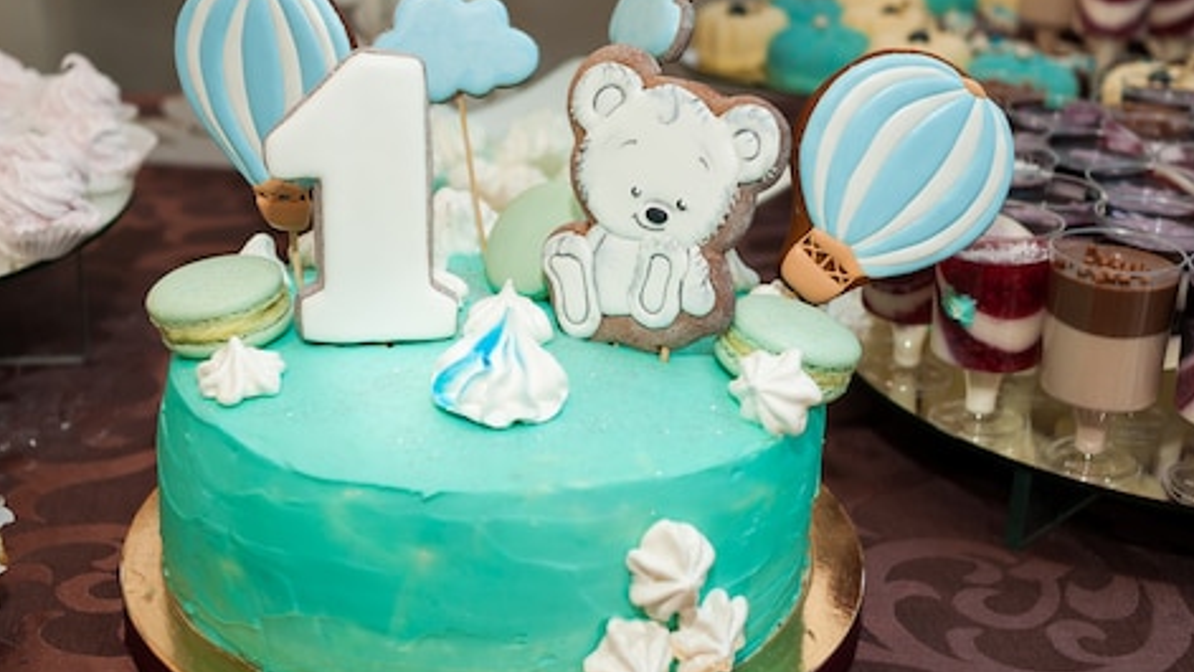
Which sits further from the lens, the meringue swirl near (500, 366) or the dessert glass near (1106, 341)? Format: JSON
Answer:
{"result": "dessert glass"}
Depth to the teddy bear cookie near (657, 201), please. I need it in centimetres. Format: JSON
Answer:
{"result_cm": 77.2}
How far from the camera would you say the hot air balloon cookie near (893, 173) is in centimetres? Format: JSON
Answer:
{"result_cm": 78.6}
how far away is pixel (645, 280) from the camera in this shot
I need it in centimetres. Format: JSON
Answer:
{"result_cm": 77.4}
